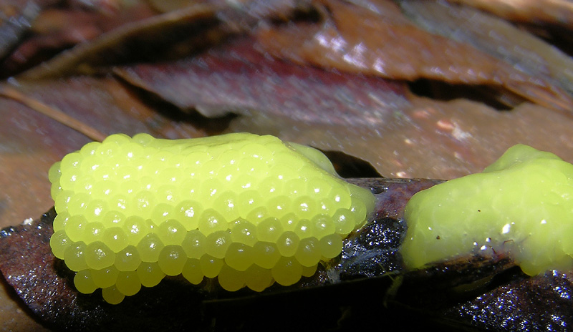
The estimated depth of the yellow slime mold located at (198, 210) from the camera is 3 cm.
From where the picture was taken, the reddish brown leaf located at (266, 87) is about 5 cm away.
